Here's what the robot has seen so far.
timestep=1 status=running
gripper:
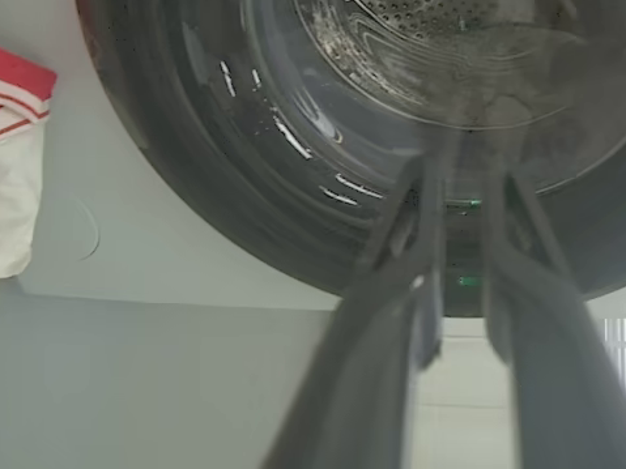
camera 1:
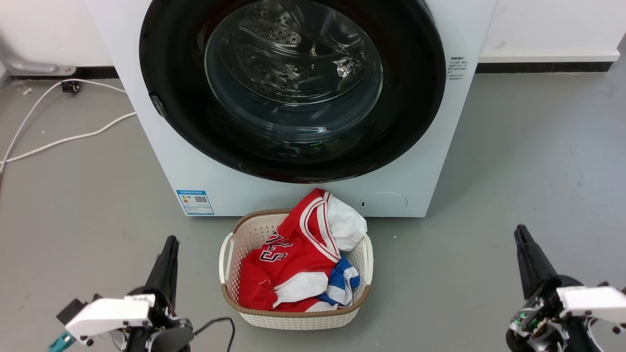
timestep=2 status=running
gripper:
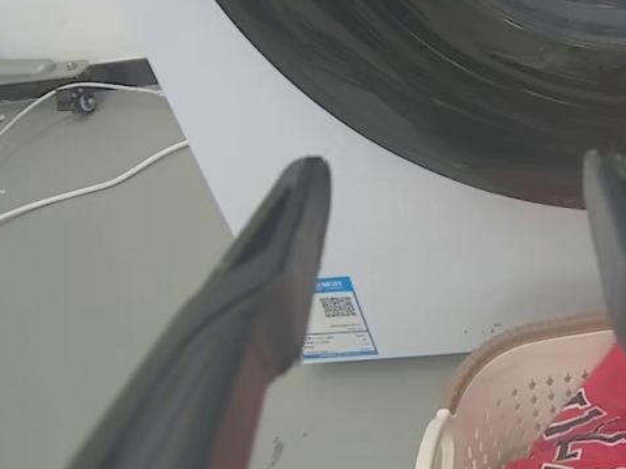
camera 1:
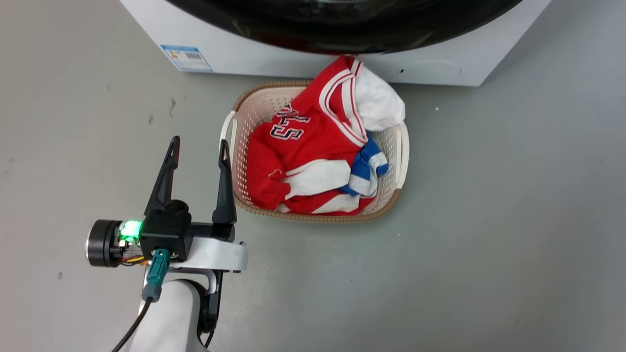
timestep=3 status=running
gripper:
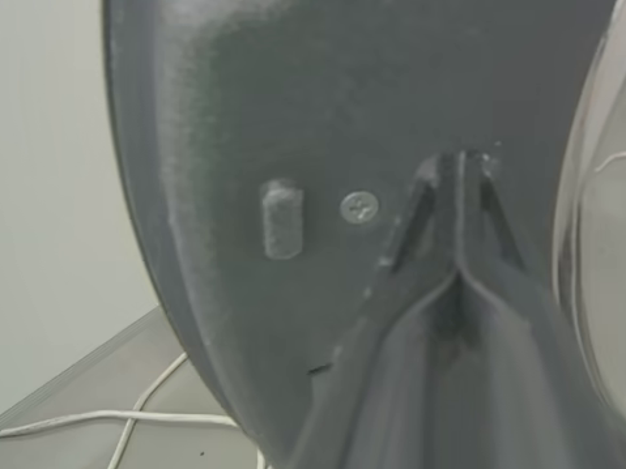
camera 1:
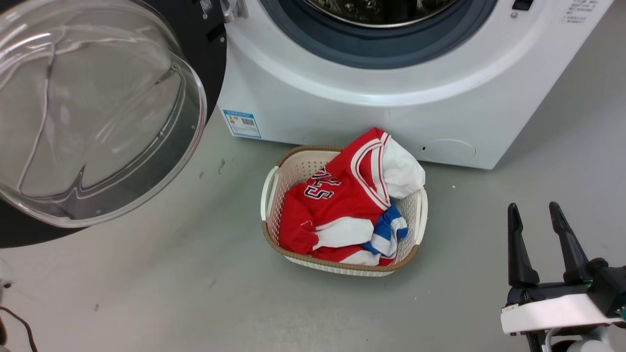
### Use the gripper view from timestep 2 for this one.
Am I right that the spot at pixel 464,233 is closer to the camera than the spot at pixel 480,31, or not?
no

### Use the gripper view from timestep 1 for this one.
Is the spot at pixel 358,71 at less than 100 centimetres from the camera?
yes

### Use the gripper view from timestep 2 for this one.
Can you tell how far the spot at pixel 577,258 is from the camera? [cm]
I'd say 45.8 centimetres.

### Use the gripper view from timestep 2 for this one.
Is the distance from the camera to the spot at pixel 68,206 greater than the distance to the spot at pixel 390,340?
yes

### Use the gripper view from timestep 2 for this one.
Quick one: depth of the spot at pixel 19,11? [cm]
The spot at pixel 19,11 sits about 112.3 centimetres away.

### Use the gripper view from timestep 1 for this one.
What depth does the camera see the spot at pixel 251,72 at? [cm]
Roughly 48.4 centimetres from the viewpoint.

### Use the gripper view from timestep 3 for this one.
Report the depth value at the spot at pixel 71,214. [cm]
70.0 centimetres.

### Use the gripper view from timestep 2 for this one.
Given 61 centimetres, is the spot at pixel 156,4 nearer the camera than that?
yes

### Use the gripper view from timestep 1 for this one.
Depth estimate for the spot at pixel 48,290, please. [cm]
The spot at pixel 48,290 sits about 75.1 centimetres away.

